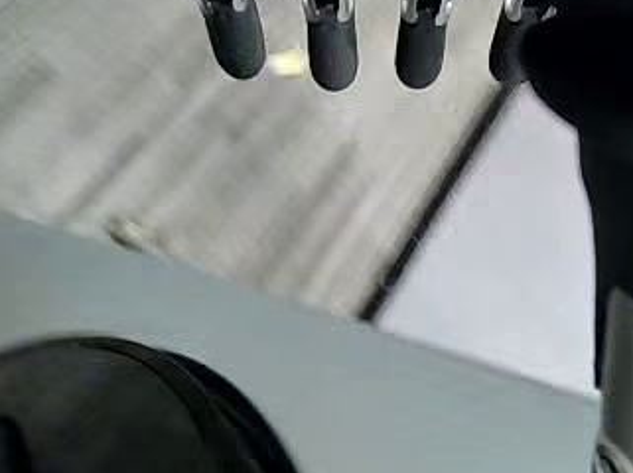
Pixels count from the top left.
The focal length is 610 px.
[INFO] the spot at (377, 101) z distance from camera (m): 1.025
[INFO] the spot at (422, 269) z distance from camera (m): 1.015
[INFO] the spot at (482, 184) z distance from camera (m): 1.067
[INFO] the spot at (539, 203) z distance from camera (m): 0.978
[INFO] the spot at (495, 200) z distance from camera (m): 1.031
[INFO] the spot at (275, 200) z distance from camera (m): 0.908
